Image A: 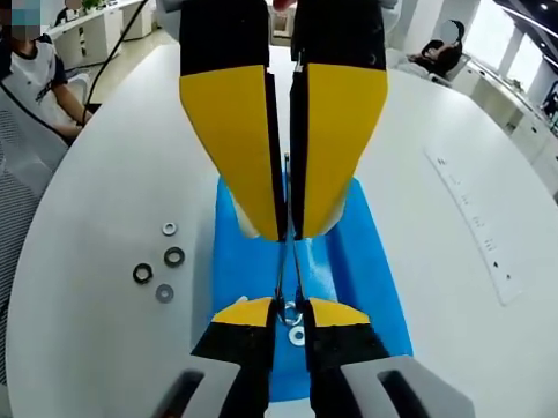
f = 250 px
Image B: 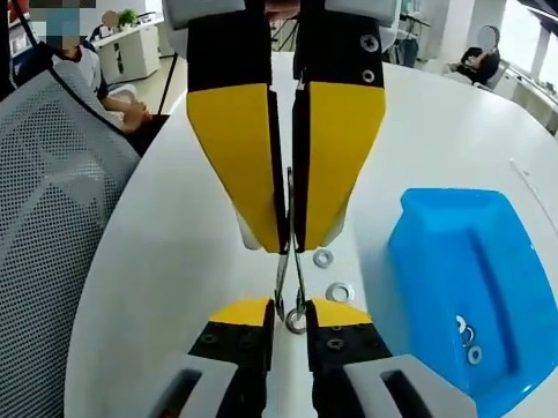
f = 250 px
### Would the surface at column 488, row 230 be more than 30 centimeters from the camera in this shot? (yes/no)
No.

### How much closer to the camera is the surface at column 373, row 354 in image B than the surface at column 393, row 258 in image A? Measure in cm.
16.4 centimeters.

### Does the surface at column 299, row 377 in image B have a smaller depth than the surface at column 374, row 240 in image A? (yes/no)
Yes.

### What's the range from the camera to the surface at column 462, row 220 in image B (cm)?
Approx. 17.5 centimeters.

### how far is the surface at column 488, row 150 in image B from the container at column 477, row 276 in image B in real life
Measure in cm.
Approx. 27.8 centimeters.

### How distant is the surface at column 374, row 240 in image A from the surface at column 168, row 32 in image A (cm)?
Approx. 17.9 centimeters.

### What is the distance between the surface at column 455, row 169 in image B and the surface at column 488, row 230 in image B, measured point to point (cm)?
Approx. 11.6 centimeters.

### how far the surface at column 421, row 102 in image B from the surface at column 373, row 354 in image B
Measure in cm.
Approx. 48.4 centimeters.

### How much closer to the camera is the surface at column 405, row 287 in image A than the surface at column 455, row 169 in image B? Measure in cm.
4.5 centimeters.

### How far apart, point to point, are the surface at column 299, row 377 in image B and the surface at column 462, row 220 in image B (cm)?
Approx. 18.6 centimeters.

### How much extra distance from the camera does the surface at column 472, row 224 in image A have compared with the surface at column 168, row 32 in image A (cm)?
Approx. 21.9 centimeters.

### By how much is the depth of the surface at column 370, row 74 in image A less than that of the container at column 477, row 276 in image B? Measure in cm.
10.6 centimeters.

